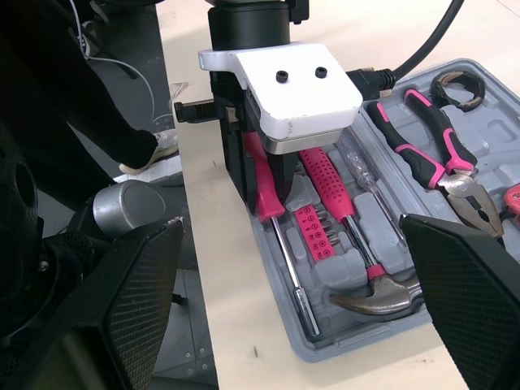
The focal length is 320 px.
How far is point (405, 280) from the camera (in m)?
0.210
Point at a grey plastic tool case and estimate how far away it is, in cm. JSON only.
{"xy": [488, 129], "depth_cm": 26.4}
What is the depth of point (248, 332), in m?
0.240
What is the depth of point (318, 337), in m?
0.214
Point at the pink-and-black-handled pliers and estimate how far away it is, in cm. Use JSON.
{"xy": [468, 198], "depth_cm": 22.5}
